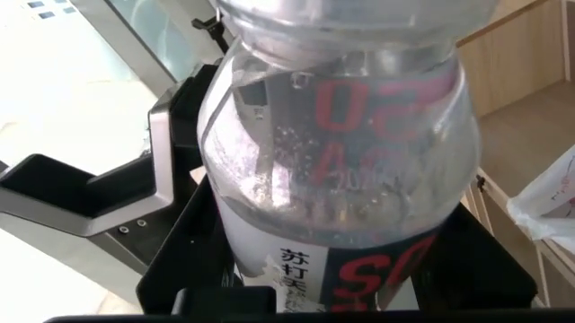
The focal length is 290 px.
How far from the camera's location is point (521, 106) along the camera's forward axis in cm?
80.5

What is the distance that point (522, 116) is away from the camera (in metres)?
0.82

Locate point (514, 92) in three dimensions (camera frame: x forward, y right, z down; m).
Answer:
(0.787, 0.622, -0.188)

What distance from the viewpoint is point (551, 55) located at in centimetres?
72.7

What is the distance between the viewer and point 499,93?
31.20 inches

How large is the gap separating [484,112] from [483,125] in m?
0.04

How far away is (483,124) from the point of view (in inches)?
33.23

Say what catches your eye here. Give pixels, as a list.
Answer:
- clear bottle (341,135)

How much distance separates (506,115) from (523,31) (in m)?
0.23

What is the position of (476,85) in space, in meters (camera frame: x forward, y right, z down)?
(0.783, 0.515, -0.206)

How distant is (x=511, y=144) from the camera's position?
773 millimetres

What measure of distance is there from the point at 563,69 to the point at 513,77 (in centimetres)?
11.4

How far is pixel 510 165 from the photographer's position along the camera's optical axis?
2.396 feet

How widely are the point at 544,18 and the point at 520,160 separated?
1.110 feet

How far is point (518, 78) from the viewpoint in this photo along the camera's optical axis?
2.512 feet
